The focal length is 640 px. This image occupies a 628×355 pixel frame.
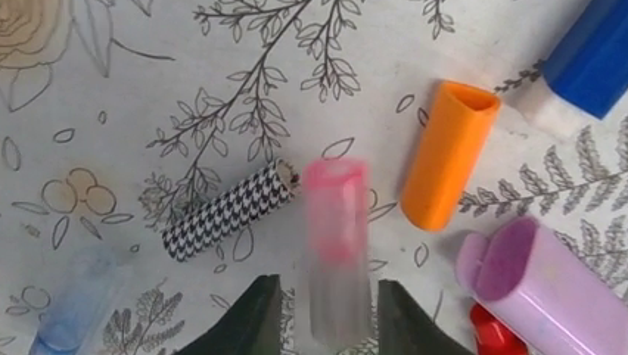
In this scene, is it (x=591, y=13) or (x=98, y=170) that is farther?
(x=98, y=170)

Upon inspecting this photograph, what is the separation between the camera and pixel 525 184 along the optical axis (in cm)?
14.0

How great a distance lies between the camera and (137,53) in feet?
0.436

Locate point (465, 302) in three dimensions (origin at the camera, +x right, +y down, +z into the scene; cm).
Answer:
(3.9, 3.2, 15.9)

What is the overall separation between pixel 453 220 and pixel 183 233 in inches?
2.52

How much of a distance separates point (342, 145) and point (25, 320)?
0.106 m

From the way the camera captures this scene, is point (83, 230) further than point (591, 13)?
Yes

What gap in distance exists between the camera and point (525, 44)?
123 millimetres

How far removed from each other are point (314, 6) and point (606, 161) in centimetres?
7.0

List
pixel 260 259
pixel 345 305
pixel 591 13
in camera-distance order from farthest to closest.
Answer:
1. pixel 260 259
2. pixel 345 305
3. pixel 591 13

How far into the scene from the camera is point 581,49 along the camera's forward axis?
0.367ft

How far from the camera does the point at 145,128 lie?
0.142 meters

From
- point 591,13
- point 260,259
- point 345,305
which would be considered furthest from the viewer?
point 260,259

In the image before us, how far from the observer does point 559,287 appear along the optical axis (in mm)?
132

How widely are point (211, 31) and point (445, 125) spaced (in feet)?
0.165

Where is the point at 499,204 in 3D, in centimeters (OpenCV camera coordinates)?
(4.2, 0.6, 14.3)

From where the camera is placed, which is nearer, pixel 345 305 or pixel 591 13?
pixel 591 13

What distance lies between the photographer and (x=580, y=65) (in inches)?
4.40

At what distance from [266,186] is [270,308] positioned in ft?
0.099

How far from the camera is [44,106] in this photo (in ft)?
0.464

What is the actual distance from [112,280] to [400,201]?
0.079 m

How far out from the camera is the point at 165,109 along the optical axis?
0.456 feet

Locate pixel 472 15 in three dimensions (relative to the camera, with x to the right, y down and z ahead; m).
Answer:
(0.030, -0.031, 0.122)
